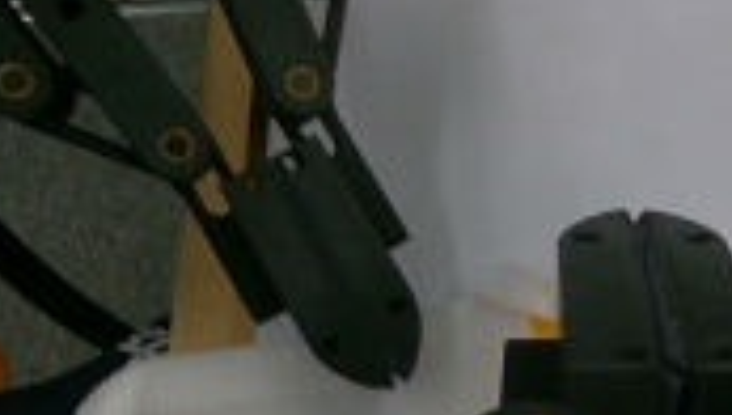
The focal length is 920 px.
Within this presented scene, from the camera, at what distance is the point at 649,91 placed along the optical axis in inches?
7.70

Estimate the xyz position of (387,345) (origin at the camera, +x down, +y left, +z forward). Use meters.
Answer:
(0.021, -0.004, 0.142)

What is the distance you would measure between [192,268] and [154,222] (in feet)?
2.747

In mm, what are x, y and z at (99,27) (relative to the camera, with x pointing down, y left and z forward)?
(-25, 36, 139)

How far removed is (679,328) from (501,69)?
5.55 inches

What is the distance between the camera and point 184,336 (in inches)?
7.81

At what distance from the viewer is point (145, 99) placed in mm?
140

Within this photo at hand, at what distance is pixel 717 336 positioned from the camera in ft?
0.220

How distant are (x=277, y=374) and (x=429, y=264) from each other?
0.114 feet

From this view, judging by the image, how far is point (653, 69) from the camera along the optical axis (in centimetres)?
19.9

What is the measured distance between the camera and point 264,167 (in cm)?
14.1

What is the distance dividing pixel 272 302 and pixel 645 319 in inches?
3.26

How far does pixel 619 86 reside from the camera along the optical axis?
19.7 cm

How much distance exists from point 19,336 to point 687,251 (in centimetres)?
95.8

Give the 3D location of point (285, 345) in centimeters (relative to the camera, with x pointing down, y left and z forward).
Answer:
(2.5, 1.4, 17.1)

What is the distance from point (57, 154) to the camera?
3.601 ft

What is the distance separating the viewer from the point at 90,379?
0.265m

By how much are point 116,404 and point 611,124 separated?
109 mm
